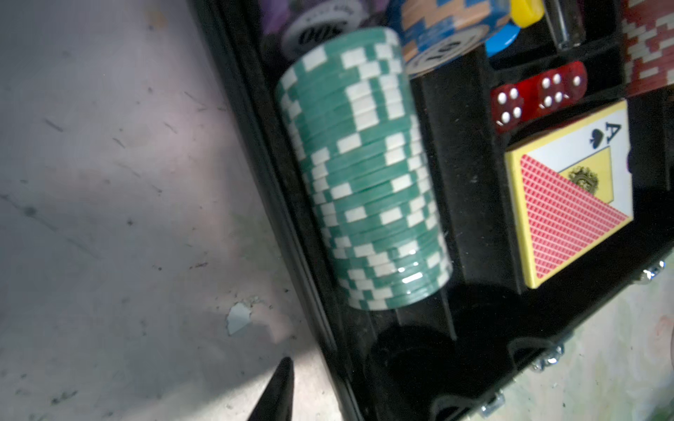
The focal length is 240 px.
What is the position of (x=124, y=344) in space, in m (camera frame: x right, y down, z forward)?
(-0.074, 0.043, 0.083)

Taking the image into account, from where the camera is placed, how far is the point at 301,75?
61mm

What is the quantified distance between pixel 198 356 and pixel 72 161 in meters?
0.075

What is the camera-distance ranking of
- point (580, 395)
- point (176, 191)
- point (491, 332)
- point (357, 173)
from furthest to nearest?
point (580, 395) → point (491, 332) → point (176, 191) → point (357, 173)

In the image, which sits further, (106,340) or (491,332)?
(491,332)

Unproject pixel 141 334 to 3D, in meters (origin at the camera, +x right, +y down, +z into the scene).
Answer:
(-0.069, 0.040, 0.085)

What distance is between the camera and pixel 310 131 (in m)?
0.064

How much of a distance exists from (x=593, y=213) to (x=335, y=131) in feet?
0.515

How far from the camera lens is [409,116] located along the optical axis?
6.6 cm

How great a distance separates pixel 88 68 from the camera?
7.3cm

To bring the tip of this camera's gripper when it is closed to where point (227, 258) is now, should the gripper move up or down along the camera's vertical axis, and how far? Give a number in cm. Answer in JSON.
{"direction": "up", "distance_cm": 3.5}

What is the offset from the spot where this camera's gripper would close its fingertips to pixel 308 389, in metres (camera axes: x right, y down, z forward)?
(-0.011, 0.023, 0.012)

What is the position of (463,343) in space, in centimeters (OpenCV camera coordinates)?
(5.9, 5.4, 10.6)

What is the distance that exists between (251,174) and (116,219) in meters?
0.046

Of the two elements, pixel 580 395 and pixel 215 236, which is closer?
pixel 215 236

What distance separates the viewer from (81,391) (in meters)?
0.080

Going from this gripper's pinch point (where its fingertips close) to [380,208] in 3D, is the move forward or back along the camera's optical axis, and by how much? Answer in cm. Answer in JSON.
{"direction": "back", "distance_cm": 3.1}

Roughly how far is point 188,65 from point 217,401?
0.120 metres

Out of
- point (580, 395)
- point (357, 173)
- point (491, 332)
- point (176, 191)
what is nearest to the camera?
point (357, 173)

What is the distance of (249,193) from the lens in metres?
0.091

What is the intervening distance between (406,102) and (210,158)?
2.73 inches

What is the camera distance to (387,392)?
2.81 inches

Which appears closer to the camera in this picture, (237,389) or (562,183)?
(237,389)

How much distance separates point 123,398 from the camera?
0.084 m

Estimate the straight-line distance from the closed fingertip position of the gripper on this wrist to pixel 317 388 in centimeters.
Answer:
2.9

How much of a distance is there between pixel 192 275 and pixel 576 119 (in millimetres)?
188

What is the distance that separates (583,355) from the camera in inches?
7.18
